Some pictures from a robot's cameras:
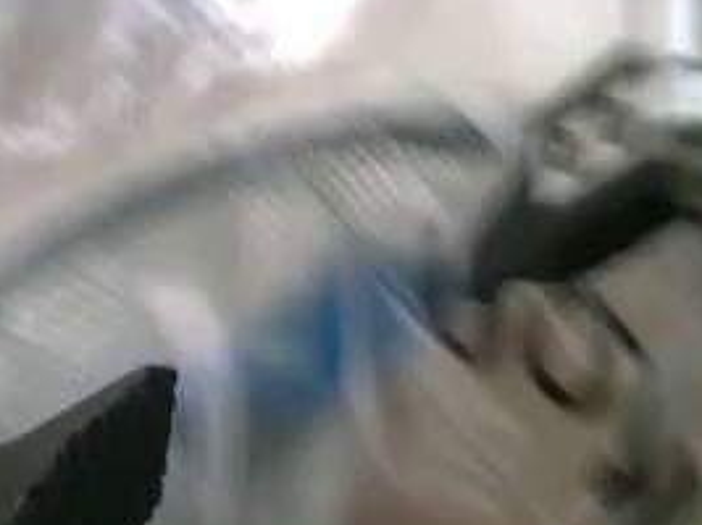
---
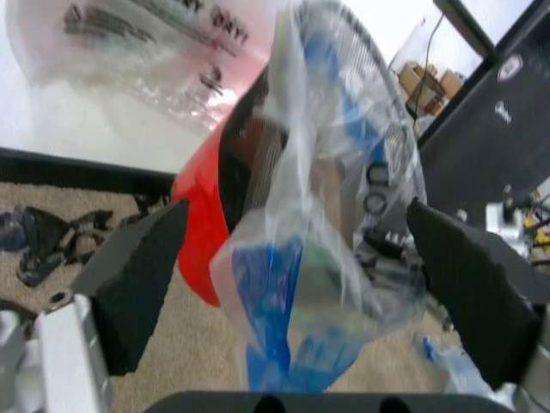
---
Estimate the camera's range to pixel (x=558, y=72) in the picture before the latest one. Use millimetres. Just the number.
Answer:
613
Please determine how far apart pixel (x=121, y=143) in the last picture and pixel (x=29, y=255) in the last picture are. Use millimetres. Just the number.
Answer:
185
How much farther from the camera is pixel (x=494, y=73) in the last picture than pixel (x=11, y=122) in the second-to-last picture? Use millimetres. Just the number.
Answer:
226
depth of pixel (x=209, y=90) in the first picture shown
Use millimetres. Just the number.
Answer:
417
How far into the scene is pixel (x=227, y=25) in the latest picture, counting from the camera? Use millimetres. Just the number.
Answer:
384
